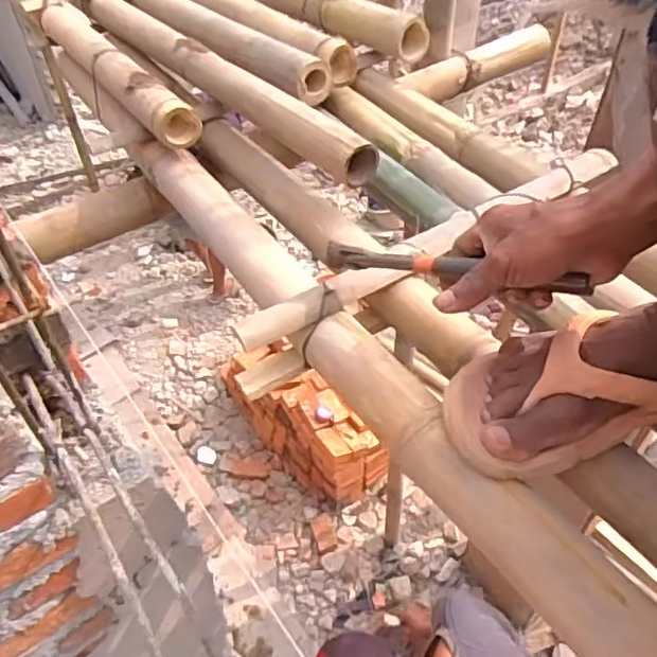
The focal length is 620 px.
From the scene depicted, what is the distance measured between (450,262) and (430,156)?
0.33m

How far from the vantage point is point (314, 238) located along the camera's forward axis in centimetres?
67.5

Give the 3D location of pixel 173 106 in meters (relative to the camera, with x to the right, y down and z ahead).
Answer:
(-0.179, -0.256, 0.718)

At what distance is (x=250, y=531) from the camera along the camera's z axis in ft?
8.13

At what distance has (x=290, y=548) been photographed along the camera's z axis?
8.070 feet

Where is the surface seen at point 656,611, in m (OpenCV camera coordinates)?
(0.206, 0.178, 0.390)

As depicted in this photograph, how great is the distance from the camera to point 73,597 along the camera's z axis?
2.165ft

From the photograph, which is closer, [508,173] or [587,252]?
[587,252]

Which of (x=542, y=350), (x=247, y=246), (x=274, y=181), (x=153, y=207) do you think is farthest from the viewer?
(x=153, y=207)

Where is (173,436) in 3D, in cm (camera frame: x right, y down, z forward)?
(-68.6, 47.5, 274.7)

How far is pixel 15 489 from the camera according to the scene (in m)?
0.53

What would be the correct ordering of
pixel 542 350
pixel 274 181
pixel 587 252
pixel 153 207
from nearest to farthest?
pixel 587 252 → pixel 542 350 → pixel 274 181 → pixel 153 207

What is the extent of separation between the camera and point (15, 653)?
2.145 feet

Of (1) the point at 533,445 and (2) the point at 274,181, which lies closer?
(1) the point at 533,445

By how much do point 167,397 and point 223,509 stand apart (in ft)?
2.13

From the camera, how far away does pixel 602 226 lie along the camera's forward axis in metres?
0.41

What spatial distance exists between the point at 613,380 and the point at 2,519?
0.51 meters

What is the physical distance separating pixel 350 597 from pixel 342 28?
202.8 cm

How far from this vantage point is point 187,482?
2.53 meters

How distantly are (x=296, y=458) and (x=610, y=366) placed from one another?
211.4 cm

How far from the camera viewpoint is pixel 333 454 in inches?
90.28

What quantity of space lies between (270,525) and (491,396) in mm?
2194

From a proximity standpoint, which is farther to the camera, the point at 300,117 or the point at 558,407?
the point at 300,117
